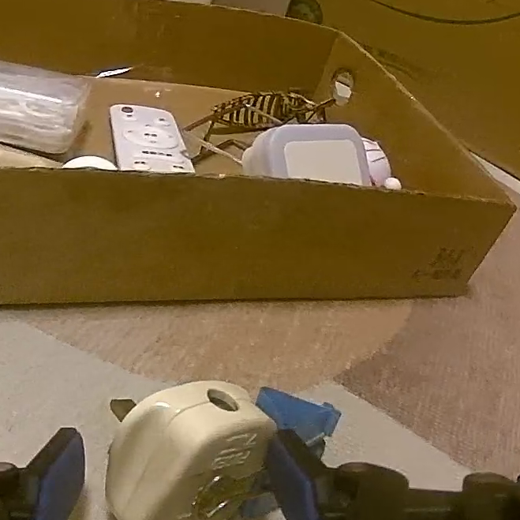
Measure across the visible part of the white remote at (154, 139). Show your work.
True span ~ 3.9 cm
Endpoints: (112, 139), (183, 139)
Span in the image = 183 - 112 = 71 px
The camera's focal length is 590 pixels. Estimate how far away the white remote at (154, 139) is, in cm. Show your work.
Distance = focal length * true span / span in the image = 590 * 3.9 / 71 = 32.4 cm
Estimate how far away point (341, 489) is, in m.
0.105
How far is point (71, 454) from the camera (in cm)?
13.1
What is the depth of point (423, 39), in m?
0.434
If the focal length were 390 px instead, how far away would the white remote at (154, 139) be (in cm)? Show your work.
Distance = focal length * true span / span in the image = 390 * 3.9 / 71 = 21.4 cm
